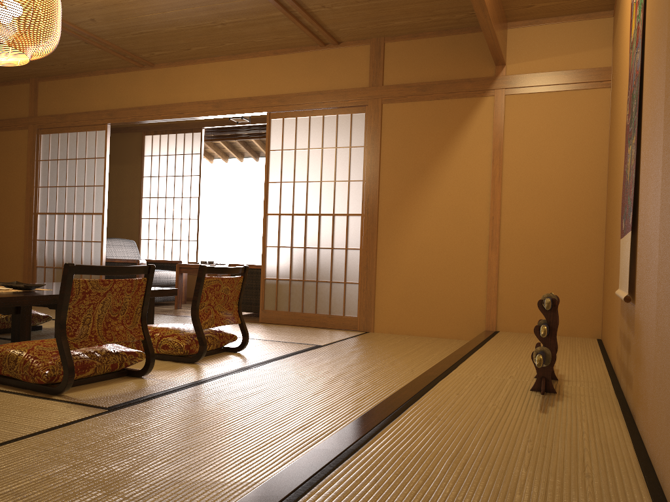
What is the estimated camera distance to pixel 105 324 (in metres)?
2.55

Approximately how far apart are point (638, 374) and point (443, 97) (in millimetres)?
3273

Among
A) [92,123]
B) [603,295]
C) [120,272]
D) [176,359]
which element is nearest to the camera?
[120,272]

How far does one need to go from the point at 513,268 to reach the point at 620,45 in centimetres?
173

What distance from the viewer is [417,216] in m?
4.78

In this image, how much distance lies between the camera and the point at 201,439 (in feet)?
6.15

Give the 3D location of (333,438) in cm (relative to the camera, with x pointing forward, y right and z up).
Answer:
(163, 0, -50)

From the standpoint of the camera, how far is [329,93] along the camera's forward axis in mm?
5072

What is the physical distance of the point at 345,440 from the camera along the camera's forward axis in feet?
5.30

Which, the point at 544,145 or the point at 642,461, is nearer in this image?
the point at 642,461

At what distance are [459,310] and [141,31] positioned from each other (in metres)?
3.57

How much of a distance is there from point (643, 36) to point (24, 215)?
20.8 feet

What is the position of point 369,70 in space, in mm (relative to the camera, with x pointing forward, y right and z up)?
(4943, 293, 1635)

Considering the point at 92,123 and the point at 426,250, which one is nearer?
the point at 426,250

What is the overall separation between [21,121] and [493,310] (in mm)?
5488

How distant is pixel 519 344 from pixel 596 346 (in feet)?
1.68

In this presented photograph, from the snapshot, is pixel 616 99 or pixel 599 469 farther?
pixel 616 99

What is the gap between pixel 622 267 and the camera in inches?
97.4

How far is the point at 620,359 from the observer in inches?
102

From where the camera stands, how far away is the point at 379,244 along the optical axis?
4905mm

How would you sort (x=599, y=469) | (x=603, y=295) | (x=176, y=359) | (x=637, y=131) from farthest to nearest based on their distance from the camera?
(x=603, y=295) → (x=176, y=359) → (x=637, y=131) → (x=599, y=469)

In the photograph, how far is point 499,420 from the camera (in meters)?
1.89

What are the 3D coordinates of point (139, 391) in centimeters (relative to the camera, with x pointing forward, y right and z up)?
(250, -84, -56)
